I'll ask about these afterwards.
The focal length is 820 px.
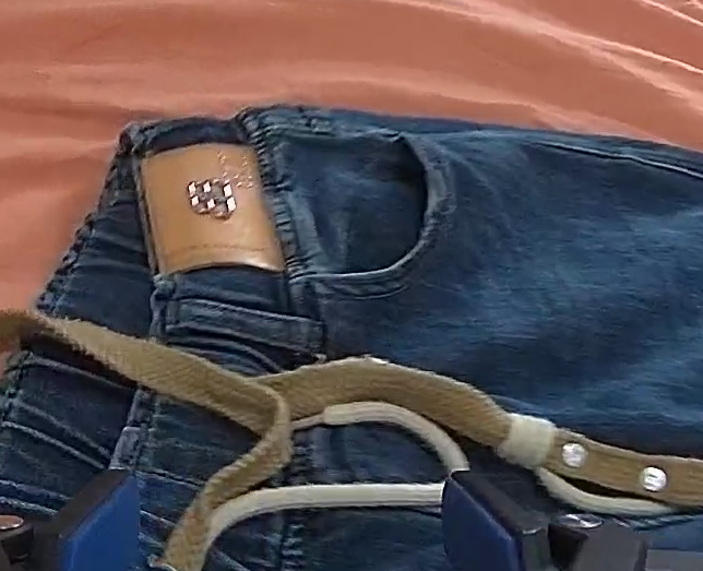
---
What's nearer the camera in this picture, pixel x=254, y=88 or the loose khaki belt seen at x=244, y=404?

The loose khaki belt seen at x=244, y=404.

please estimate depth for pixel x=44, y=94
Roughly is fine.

0.36 m.

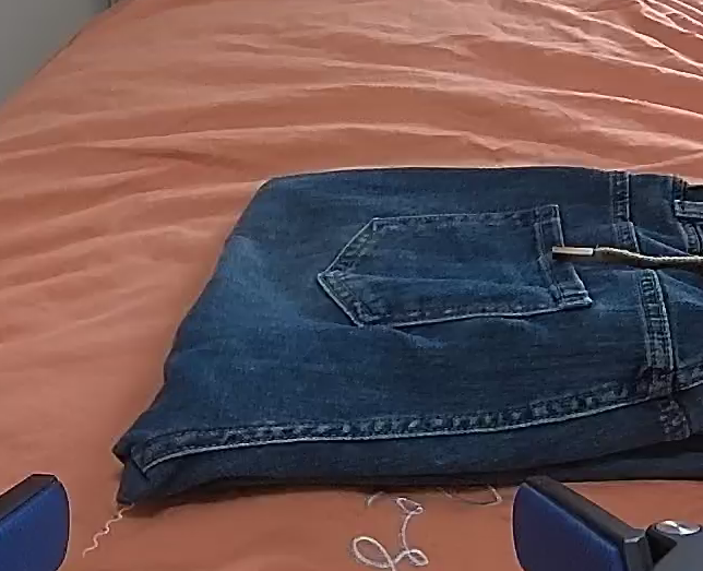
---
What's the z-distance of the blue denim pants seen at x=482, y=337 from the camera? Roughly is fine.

0.34 m.

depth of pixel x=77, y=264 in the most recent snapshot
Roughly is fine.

0.47 m.

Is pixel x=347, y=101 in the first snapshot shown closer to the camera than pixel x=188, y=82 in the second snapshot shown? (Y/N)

Y.

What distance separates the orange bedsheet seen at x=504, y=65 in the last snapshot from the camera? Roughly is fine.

0.76 m.

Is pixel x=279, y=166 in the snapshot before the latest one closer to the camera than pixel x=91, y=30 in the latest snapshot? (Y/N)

Y.

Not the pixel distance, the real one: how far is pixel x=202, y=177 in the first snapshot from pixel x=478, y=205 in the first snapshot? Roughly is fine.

0.12 m.

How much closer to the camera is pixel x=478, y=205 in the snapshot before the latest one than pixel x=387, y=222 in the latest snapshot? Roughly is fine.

0.09 m.

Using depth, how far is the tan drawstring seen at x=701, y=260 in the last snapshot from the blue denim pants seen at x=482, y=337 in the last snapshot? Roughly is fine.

0.12 m.

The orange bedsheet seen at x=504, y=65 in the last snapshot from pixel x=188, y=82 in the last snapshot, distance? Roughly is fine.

0.30 m.

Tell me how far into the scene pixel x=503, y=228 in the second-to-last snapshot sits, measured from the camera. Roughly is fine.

0.35 m.

